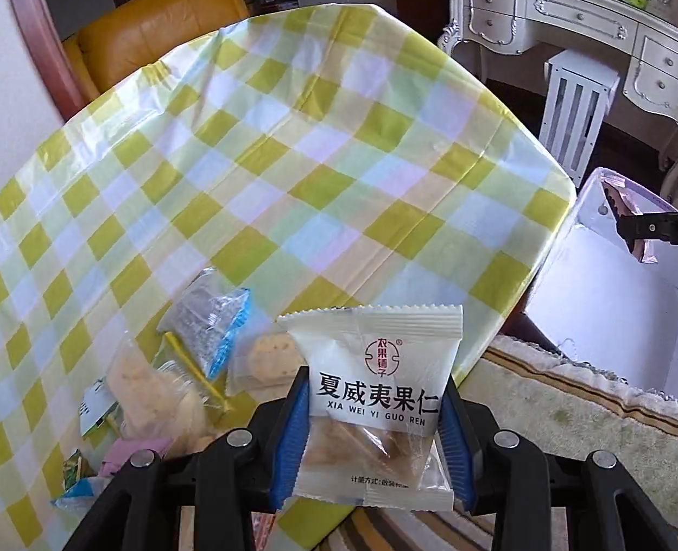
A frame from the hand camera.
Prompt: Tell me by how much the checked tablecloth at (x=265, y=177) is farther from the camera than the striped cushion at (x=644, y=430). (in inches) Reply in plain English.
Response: From the camera, the checked tablecloth at (x=265, y=177) is more distant than the striped cushion at (x=644, y=430) by 10.8 inches.

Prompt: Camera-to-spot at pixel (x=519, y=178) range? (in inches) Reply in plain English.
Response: The z-distance from the camera to the spot at pixel (x=519, y=178) is 12.5 inches.

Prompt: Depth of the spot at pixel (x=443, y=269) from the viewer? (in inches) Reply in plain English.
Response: The spot at pixel (x=443, y=269) lies at roughly 10.5 inches from the camera.

